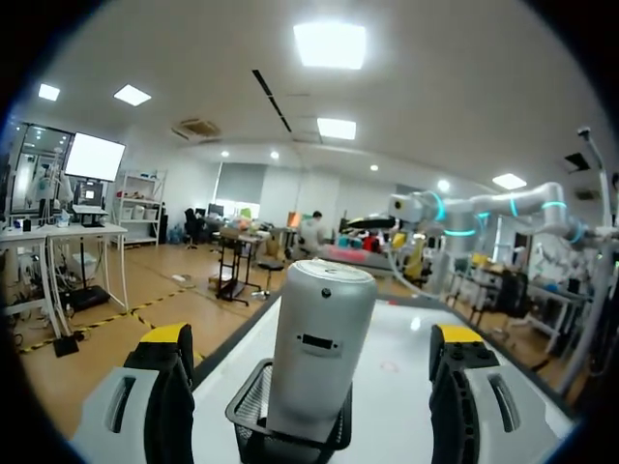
> Out of point <295, 406> and point <269, 136>, which one is the farther away?
Point <269, 136> sits farther back.
> Can you tell how far point <427, 144> is from the camera, in cm? Roughly is fine.
278 cm.
> Depth reading at point <474, 183>, in cm? Roughly is fine.
353 cm.
> Please tell me the depth of point <361, 252> as seen from the camera. (in cm) Roughly is fine.
The camera is 175 cm from point <361, 252>.
